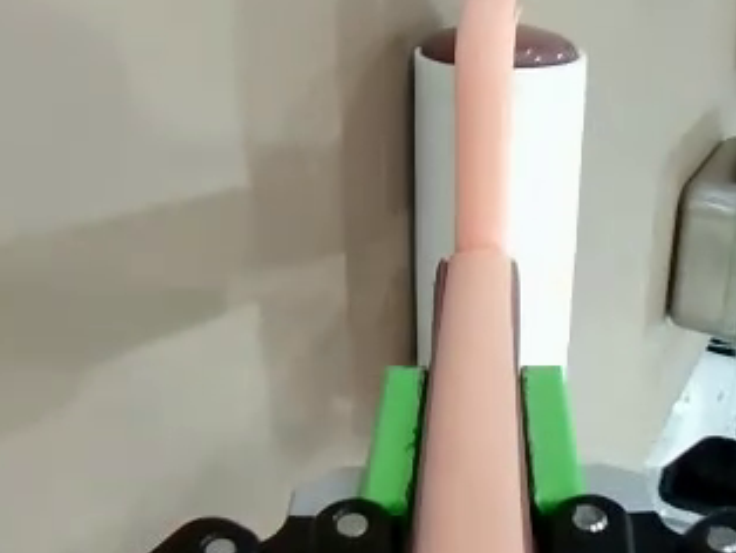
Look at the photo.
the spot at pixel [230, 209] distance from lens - 18 centimeters.
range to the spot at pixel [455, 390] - 13 centimeters.
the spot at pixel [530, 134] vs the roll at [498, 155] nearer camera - The roll at [498, 155].
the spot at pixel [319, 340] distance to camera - 22 centimeters.
